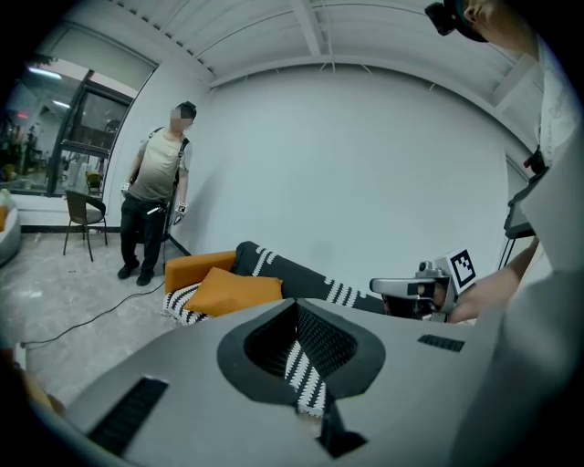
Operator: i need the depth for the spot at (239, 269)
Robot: 107.3cm
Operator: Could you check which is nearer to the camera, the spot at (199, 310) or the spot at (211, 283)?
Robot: the spot at (199, 310)
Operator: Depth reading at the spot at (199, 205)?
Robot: 142.4cm
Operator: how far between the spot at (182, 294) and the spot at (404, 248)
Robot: 147.1cm
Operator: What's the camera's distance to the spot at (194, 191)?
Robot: 145.3cm
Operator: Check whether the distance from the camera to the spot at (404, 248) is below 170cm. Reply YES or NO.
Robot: YES
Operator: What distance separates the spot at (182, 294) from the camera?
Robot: 64.0cm
